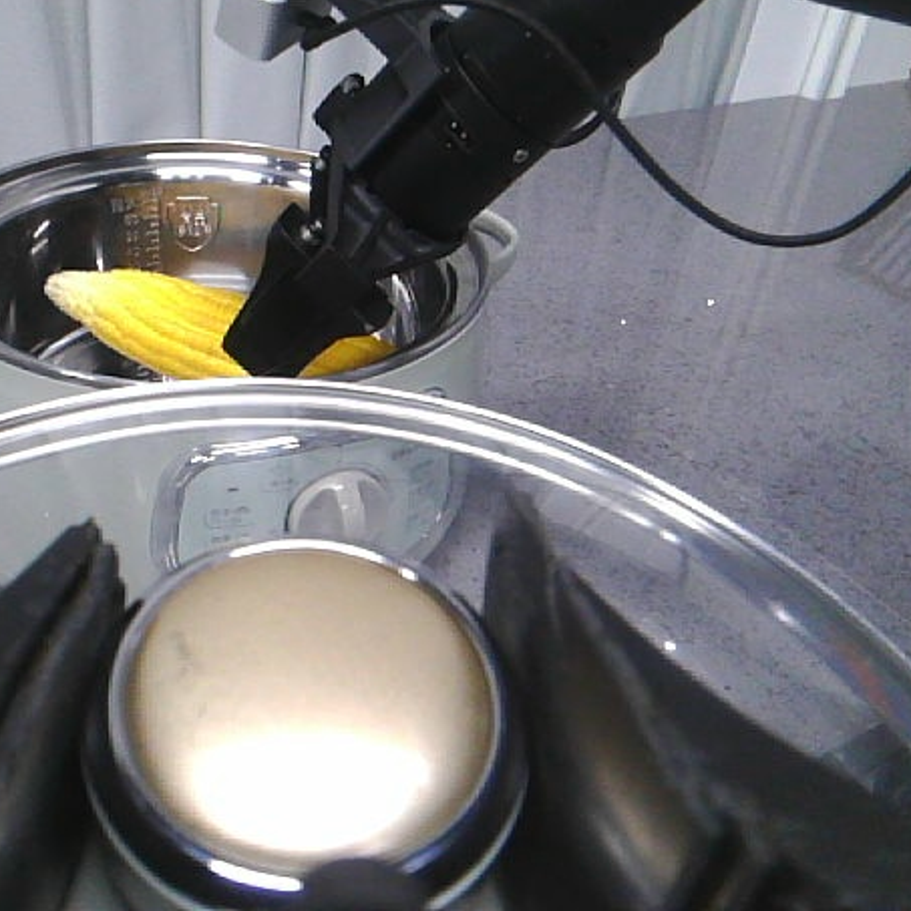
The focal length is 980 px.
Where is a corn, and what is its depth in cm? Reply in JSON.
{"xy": [167, 322], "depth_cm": 42.6}
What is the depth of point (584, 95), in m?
0.32
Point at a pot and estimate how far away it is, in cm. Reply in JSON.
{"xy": [190, 208], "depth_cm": 51.2}
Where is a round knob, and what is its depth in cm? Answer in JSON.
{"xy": [346, 503], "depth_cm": 33.3}
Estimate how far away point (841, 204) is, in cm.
88.3
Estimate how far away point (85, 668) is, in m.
0.10
